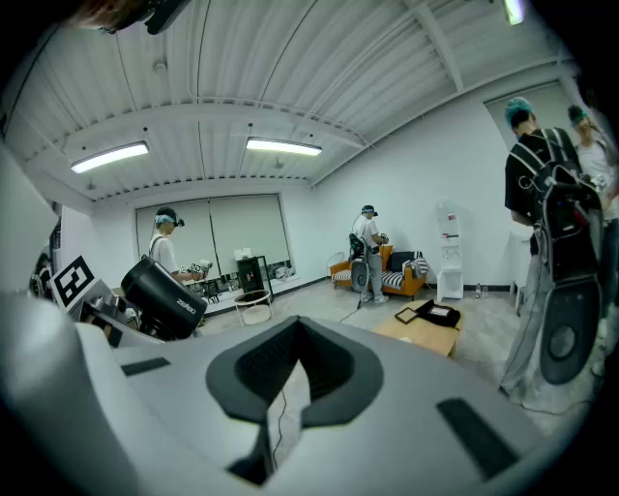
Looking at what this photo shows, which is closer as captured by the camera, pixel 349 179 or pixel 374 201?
pixel 374 201

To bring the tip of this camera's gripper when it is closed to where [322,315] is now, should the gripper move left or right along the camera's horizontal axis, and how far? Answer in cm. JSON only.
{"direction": "right", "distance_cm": 30.2}

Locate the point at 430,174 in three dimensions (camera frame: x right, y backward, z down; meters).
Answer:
(1.842, -1.575, -1.042)

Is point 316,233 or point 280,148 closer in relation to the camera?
point 280,148

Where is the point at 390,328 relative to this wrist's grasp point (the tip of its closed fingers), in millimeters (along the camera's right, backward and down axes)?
(569, -678, 469)

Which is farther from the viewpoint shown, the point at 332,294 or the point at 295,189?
the point at 295,189

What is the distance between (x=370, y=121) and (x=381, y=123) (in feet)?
0.670

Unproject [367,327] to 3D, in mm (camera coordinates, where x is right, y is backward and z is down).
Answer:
(741, -1480, 926)

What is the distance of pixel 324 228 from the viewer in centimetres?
382.1

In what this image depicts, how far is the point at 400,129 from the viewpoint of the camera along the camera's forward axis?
1725mm

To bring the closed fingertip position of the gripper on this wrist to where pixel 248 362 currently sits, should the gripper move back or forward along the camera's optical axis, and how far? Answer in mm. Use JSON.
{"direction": "back", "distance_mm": 45}

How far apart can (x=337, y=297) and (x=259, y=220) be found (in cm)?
239.4

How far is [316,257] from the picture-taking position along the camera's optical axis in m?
3.809

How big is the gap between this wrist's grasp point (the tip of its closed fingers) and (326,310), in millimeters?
2288

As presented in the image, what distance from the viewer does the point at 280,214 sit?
142.13 inches

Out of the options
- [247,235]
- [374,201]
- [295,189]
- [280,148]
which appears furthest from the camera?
[295,189]

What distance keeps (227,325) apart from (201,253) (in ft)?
5.148

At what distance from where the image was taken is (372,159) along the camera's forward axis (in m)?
2.308

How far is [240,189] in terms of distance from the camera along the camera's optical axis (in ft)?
9.836

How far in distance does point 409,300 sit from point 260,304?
2.396 meters

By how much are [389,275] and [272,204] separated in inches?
116.58

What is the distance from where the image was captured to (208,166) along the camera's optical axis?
2.163m

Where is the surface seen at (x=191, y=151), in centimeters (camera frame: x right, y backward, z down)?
(-167.6, -166.6, -145.3)

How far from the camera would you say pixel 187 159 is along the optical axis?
1777 mm

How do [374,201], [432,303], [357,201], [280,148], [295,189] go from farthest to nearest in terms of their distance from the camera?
[295,189], [357,201], [374,201], [280,148], [432,303]

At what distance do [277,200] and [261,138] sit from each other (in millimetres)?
2087

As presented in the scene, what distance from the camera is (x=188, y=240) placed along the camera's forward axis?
2.590m
